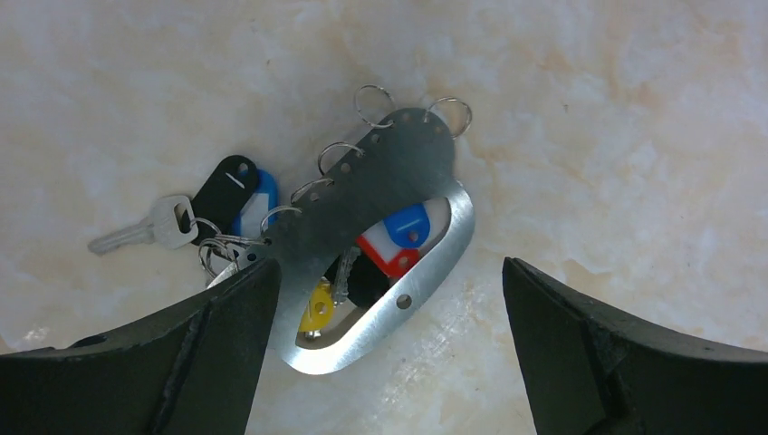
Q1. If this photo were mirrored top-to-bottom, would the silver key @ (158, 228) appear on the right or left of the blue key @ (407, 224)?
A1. Left.

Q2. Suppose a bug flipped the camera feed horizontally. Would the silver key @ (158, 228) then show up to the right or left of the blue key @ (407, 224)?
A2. Right.

